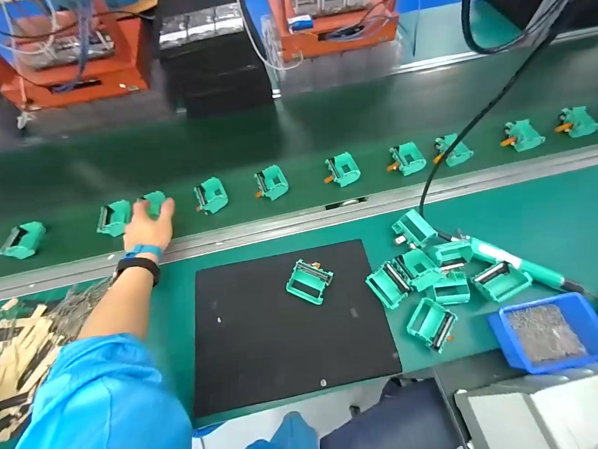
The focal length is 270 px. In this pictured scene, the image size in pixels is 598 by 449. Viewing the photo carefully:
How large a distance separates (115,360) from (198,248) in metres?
0.267

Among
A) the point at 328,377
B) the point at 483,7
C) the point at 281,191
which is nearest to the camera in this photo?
the point at 328,377

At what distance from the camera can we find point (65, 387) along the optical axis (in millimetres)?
271

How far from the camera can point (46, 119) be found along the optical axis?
0.724 metres

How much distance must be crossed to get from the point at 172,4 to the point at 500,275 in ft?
4.113

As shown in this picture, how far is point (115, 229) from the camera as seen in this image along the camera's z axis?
0.596 meters

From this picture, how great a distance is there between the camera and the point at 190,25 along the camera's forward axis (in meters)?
0.678

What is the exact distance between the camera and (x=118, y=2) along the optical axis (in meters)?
0.800

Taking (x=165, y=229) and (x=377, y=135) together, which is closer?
(x=165, y=229)

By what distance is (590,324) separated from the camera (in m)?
0.432

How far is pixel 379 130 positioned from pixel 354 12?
328mm

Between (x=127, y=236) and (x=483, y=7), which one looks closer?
(x=127, y=236)

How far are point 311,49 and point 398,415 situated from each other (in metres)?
0.898

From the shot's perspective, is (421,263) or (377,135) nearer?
(421,263)

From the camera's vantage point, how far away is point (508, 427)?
356mm

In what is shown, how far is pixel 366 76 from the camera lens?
846 millimetres

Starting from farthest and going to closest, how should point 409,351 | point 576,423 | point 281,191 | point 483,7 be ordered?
point 483,7
point 281,191
point 409,351
point 576,423

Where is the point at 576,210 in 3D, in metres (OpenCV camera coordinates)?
(0.702, -0.034, 0.675)

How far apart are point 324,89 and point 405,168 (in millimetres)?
330

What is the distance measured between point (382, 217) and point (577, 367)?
36.4 cm

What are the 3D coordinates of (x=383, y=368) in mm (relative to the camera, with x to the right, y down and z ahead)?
(140, 238, 439)

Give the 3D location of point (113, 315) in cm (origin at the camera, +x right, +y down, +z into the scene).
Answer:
(-26.5, 13.0, 38.1)

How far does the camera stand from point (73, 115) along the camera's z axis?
730mm
